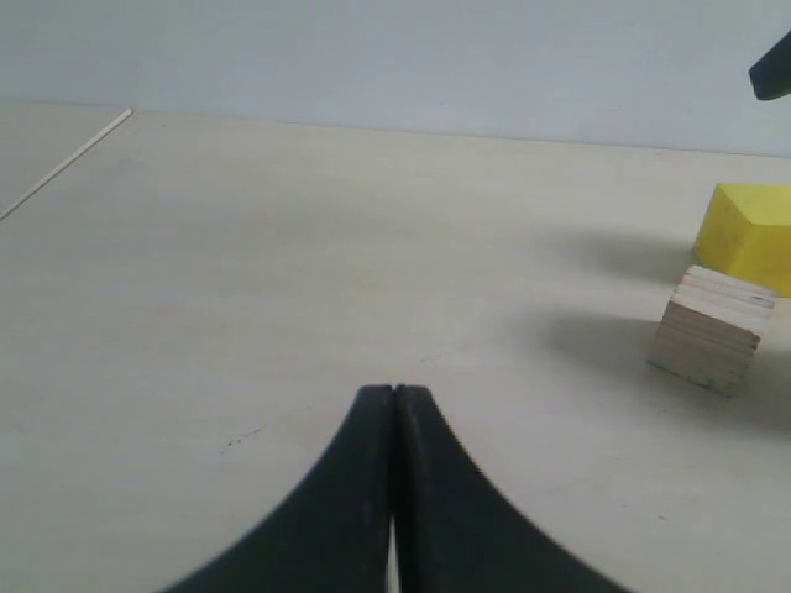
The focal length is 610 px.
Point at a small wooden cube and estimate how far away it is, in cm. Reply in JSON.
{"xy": [707, 339], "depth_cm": 35.0}
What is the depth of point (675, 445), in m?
0.33
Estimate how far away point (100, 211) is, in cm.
51.2
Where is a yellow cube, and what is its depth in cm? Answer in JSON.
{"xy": [743, 241], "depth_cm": 41.7}
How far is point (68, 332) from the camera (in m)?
0.39
